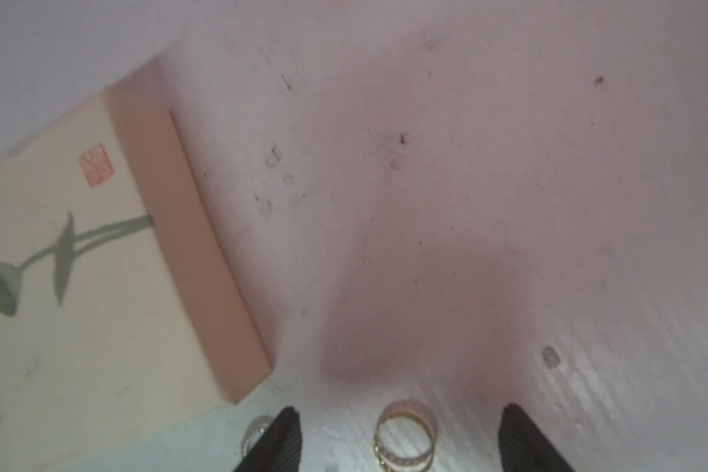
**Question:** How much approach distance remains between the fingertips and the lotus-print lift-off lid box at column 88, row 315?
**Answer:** about 0.016 m

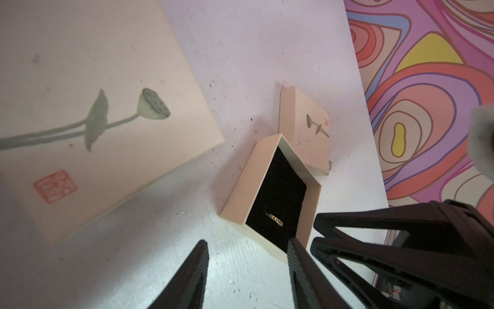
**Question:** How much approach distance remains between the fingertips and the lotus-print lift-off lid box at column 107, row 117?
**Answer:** about 0.012 m

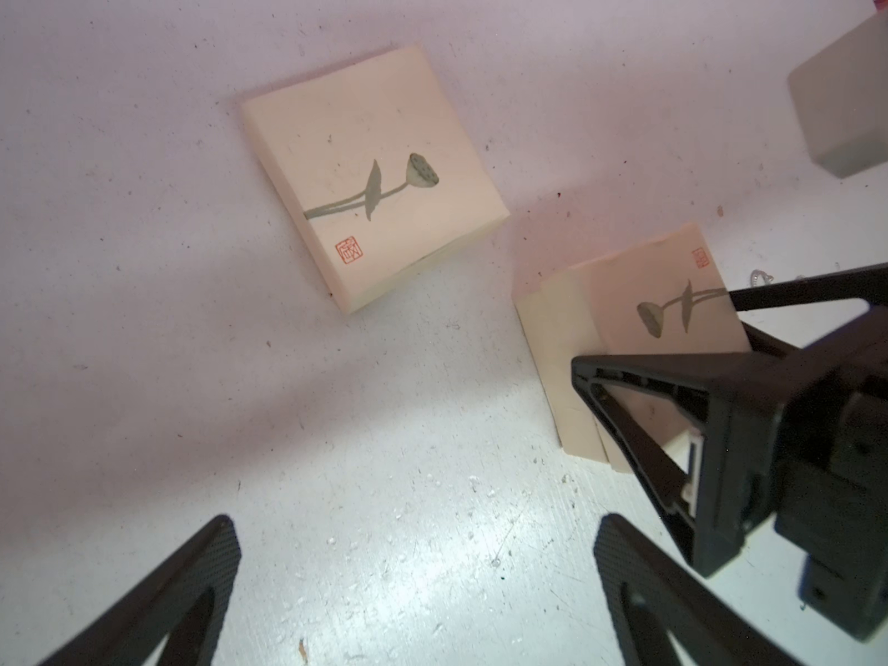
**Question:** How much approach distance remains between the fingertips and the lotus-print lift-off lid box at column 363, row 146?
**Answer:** about 0.112 m

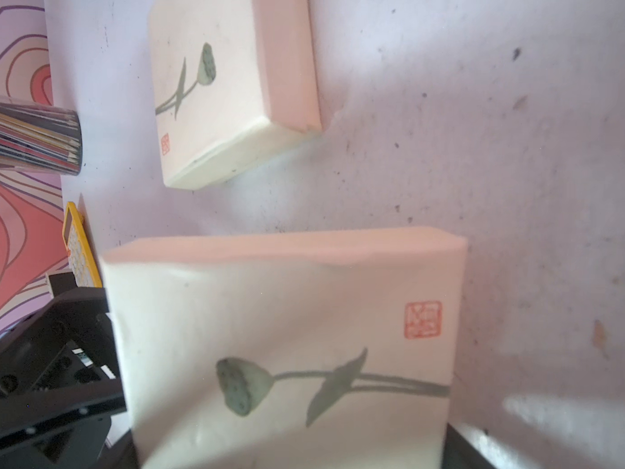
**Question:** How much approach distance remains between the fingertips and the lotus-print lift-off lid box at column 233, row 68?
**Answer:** about 0.083 m

